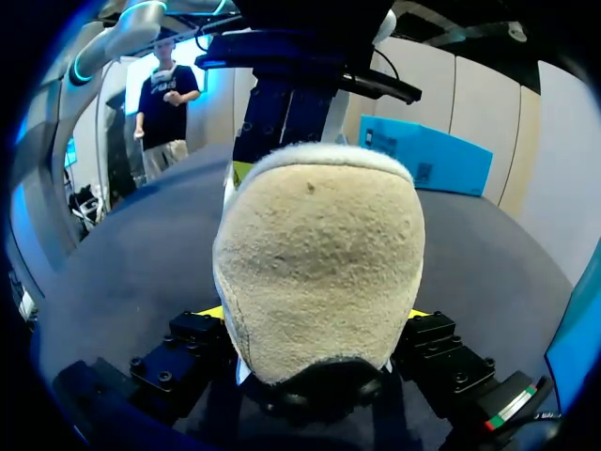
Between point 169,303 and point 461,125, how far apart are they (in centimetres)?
235.3

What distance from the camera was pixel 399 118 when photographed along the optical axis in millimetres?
1564

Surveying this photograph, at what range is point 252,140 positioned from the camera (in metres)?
0.09

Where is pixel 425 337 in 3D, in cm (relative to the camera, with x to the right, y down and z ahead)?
(4.6, 4.4, 6.3)

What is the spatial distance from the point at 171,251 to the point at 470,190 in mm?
649

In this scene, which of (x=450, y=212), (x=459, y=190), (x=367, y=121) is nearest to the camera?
(x=450, y=212)

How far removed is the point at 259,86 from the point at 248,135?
0.092ft

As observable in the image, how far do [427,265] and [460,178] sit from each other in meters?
0.36

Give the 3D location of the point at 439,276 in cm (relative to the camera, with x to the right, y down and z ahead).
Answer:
(13.3, 4.8, 17.3)

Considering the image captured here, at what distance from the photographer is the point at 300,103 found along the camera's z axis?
85mm

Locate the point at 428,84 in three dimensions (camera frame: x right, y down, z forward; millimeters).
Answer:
(1110, -1416, 1262)

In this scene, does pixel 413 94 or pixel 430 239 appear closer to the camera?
pixel 413 94

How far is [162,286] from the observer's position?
0.14 m

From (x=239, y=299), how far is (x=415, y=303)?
0.15 meters

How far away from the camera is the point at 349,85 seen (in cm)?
8.9

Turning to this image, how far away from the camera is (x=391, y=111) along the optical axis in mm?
1546

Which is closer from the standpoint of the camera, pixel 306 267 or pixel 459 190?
pixel 306 267

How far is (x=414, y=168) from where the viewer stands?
36.5 cm

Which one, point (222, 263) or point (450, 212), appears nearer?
point (222, 263)

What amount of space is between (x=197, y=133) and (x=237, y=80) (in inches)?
26.93

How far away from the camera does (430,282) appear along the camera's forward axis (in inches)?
6.56

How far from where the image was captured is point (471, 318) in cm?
12.5

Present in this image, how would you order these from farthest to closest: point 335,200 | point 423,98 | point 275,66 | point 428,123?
point 428,123, point 423,98, point 275,66, point 335,200
